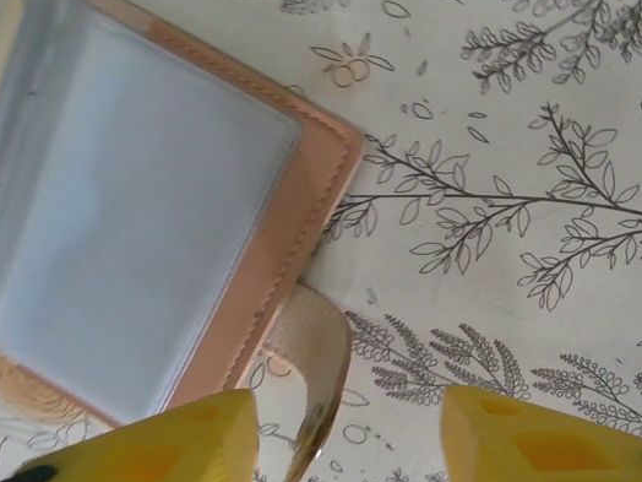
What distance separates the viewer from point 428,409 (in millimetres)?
125

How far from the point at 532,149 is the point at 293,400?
0.089m

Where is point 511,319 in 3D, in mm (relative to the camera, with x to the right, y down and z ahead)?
(47, 19, 116)

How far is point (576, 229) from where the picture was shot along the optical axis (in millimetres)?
109

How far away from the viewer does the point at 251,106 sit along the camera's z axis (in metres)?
0.116

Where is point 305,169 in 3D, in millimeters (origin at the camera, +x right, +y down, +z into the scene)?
(-4, -17, 116)

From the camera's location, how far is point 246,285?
0.126 metres

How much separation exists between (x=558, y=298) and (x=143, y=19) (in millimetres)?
122

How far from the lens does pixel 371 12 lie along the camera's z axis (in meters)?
0.108

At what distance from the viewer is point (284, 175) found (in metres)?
0.117

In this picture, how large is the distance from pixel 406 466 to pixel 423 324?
0.136ft

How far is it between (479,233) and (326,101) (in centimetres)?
4.9

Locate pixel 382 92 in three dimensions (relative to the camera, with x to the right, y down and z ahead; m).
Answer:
(0.015, -0.035, 0.111)

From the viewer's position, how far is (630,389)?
0.373 feet

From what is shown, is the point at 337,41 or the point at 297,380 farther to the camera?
the point at 297,380

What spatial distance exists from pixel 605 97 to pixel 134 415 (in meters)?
0.147

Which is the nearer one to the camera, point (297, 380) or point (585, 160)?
point (585, 160)

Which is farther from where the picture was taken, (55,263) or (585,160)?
(55,263)

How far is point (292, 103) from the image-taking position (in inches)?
4.52

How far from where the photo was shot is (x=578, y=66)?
0.333 ft

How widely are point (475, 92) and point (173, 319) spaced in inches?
3.85
